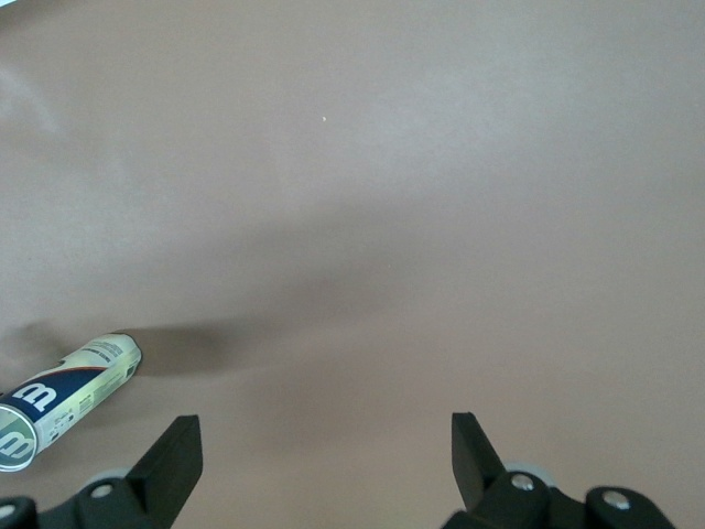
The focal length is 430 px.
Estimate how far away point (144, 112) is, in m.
0.553
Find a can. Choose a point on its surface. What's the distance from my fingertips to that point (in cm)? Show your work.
Where the fingertips would meet: at (326, 421), depth ≈ 16.4 cm
Can: at (40, 410), depth ≈ 44.3 cm
Ahead = object depth - fingertip depth = 44.3 - 16.4 = 27.9 cm
Right of the fingertips ≈ -31.9 cm
Down from the fingertips ≈ 9.1 cm
Distance = √(ahead² + right² + down²) = √(27.9² + (-31.9)² + 9.1²) = 43.3 cm
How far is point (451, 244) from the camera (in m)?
0.569
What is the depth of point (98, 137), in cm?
56.3
